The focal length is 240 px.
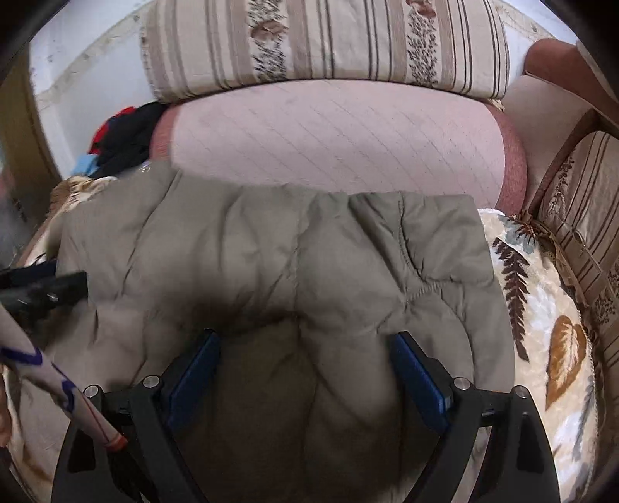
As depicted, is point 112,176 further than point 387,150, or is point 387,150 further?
point 112,176

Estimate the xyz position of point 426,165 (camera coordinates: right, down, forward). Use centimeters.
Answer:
(19.4, -16.4, 32.6)

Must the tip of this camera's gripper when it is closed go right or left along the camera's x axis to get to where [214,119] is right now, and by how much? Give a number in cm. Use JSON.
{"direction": "left", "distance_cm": 16.5}

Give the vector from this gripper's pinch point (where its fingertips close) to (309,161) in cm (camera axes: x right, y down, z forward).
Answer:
(0.3, -20.4, 22.8)

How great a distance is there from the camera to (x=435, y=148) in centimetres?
31.0

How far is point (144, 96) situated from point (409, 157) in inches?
30.85

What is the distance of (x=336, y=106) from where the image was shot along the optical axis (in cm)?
31.4

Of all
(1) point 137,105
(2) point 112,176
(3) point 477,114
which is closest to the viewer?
(3) point 477,114

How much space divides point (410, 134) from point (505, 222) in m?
0.24

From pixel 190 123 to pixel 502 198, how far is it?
607mm

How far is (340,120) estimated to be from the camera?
12.55 inches

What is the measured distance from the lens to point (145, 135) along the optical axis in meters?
0.42

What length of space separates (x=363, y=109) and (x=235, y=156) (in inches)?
8.88

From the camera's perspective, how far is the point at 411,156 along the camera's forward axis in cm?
32.3

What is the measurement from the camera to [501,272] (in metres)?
0.26

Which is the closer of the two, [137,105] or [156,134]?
[156,134]

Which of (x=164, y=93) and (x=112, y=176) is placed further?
(x=112, y=176)

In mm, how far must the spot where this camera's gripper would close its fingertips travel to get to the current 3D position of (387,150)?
318

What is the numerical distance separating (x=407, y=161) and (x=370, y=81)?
0.523 ft

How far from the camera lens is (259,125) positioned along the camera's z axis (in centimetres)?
33.6

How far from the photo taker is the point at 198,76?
29.8cm

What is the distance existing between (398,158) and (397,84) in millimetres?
148

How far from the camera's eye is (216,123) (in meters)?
0.34

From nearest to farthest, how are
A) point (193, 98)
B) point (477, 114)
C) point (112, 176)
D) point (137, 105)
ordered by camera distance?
point (477, 114)
point (193, 98)
point (112, 176)
point (137, 105)

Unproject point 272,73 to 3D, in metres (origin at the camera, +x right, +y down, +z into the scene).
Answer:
(-0.061, -0.333, 0.308)

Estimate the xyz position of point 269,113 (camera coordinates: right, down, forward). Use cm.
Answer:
(-6.1, -25.0, 32.9)
